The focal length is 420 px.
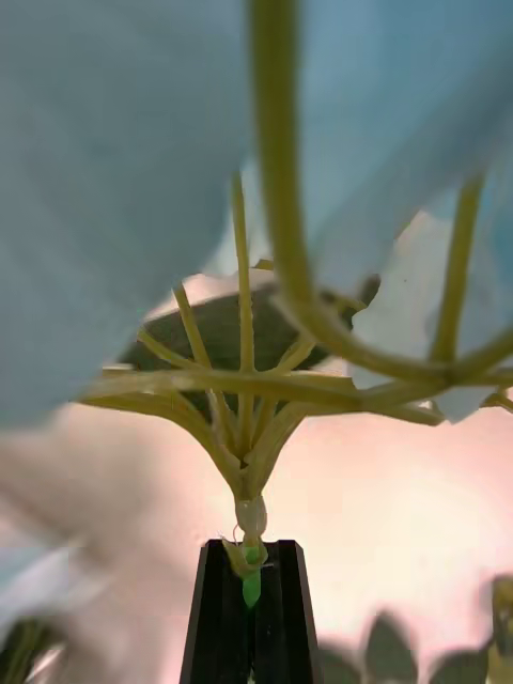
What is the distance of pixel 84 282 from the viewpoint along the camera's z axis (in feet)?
0.508

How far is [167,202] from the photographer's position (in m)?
0.148

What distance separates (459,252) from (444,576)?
20.0 centimetres

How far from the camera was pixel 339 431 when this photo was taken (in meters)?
0.213

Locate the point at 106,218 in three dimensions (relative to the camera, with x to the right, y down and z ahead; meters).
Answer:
(-0.052, -0.044, 0.148)

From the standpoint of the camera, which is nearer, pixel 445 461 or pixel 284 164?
pixel 284 164

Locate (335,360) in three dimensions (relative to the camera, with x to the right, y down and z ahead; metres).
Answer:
(0.035, 0.008, 0.182)

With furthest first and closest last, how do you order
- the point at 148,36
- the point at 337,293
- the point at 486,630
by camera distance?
1. the point at 486,630
2. the point at 337,293
3. the point at 148,36

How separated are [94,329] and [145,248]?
38mm

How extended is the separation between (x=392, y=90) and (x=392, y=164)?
2.4cm

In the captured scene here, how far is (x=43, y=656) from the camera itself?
0.786ft

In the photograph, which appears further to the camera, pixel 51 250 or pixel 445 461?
pixel 445 461

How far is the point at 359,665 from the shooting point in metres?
0.264

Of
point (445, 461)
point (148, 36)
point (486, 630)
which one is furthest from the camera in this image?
point (486, 630)

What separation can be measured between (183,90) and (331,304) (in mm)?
92

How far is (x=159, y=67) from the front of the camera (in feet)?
0.436

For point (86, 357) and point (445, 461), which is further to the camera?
point (445, 461)

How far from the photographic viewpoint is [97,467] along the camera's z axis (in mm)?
215

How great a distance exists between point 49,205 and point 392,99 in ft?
0.406

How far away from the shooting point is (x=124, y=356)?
172 mm

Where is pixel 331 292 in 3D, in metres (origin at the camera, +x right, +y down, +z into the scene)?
(0.031, -0.020, 0.166)

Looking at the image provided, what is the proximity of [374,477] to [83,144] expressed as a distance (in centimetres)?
20.2

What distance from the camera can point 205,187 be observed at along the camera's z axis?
0.147 m
